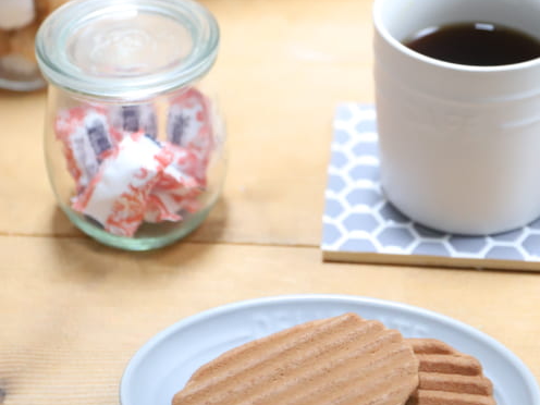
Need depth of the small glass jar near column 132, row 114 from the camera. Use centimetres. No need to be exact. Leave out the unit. 69
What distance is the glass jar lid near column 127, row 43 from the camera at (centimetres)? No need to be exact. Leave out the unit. 70
